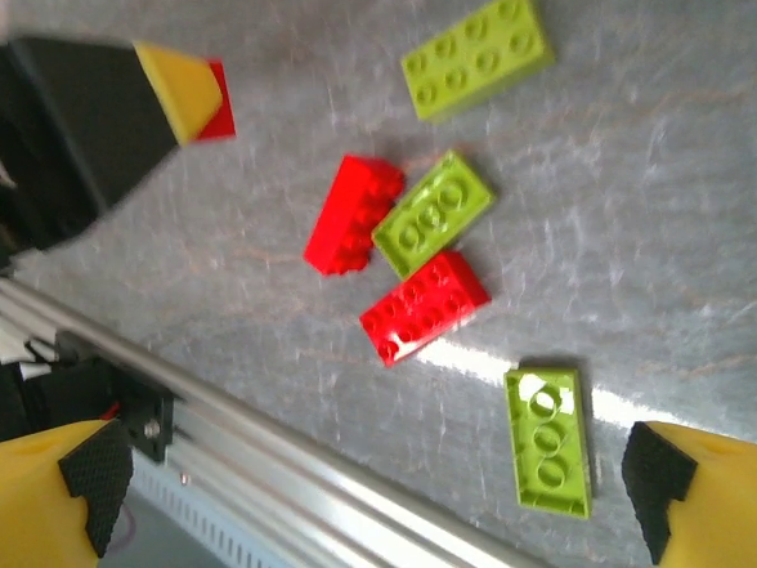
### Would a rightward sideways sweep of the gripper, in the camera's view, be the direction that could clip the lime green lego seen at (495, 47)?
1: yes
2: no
1: yes

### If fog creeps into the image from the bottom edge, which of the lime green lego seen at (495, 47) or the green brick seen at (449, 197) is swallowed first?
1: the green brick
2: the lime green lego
1: the green brick

